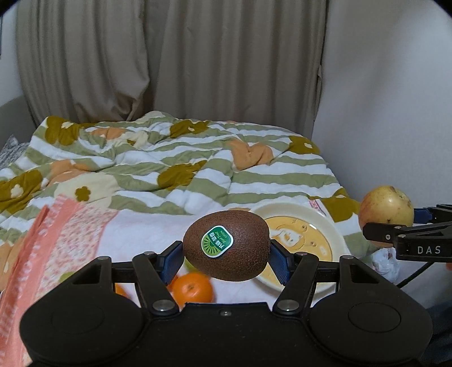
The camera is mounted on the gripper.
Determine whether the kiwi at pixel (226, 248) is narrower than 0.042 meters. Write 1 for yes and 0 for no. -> 0
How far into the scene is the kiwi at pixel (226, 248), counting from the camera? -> About 0.127 meters.
